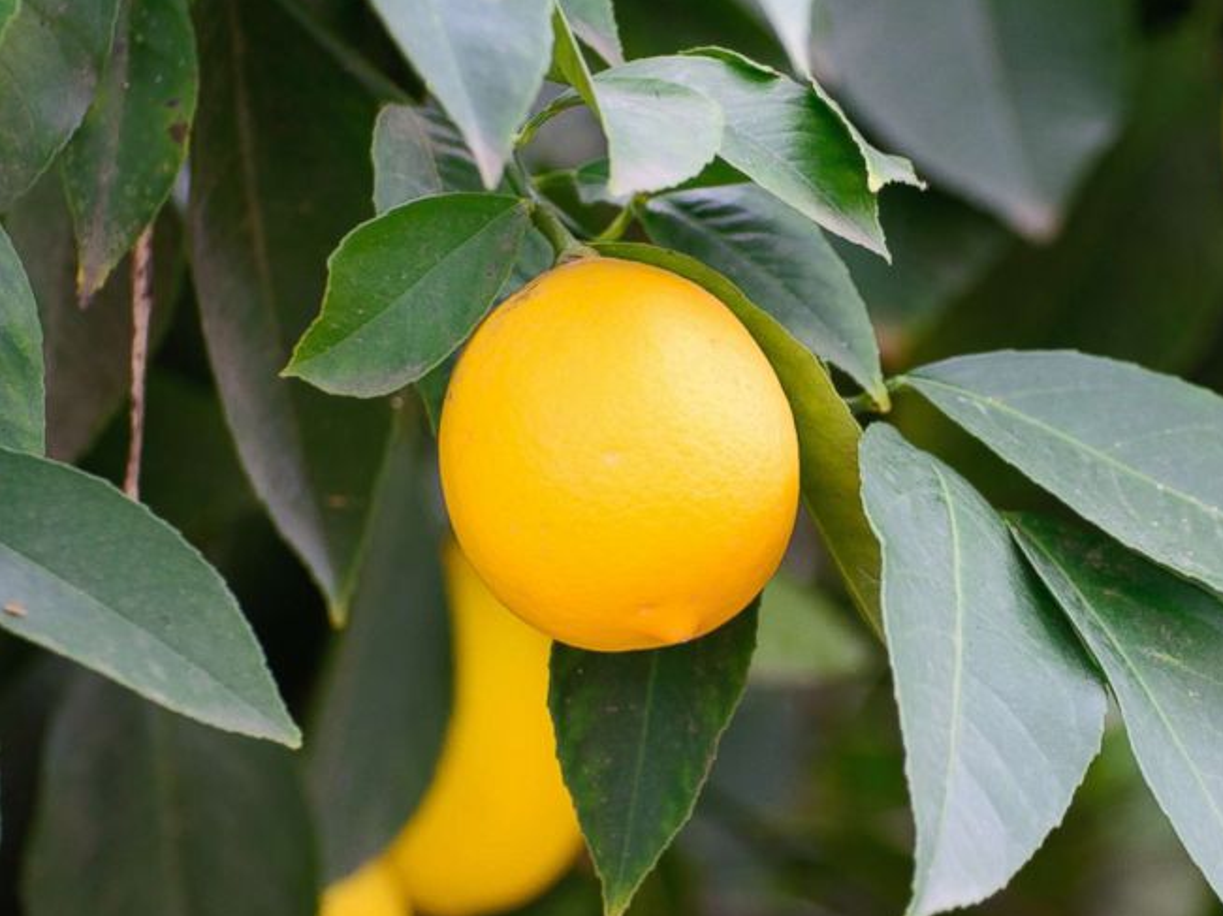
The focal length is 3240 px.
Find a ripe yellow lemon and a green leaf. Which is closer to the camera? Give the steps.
Ripe yellow lemon: pixel (619, 456), depth ≈ 48.6 cm
Green leaf: pixel (281, 268), depth ≈ 58.5 cm
Compare the depths: 48.6 < 58.5
Closer: ripe yellow lemon
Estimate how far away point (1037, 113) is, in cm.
80.2
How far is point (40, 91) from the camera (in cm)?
52.2
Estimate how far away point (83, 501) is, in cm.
48.5
